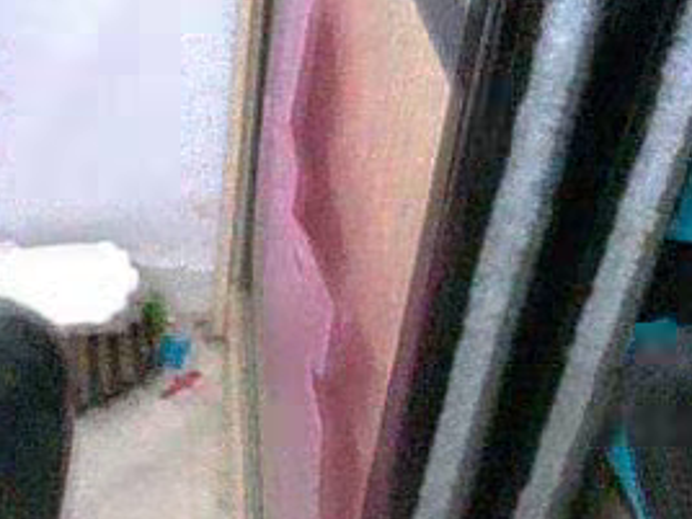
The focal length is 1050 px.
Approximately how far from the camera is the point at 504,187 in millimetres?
302

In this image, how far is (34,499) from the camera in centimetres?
8.6

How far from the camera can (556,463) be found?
363 mm

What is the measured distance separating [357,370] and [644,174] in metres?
0.205

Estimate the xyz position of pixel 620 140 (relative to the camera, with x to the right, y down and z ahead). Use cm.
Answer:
(7.3, -3.1, 28.9)

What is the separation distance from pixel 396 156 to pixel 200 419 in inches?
33.92

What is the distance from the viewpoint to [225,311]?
1.344 metres

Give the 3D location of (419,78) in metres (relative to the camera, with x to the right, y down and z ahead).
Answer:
(0.026, -0.065, 0.387)

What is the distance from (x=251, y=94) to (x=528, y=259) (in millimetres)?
895

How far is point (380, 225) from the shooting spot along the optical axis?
1.439 ft

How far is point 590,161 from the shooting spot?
11.61 inches

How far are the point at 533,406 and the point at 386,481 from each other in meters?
0.076

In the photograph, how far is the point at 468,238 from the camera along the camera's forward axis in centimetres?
31.7

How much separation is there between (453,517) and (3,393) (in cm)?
32.6

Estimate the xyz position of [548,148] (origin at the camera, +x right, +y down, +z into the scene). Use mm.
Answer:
(54, -29, 291)

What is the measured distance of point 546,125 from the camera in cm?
28.7

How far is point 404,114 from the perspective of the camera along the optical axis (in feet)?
1.334

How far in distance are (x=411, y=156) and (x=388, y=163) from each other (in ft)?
0.133
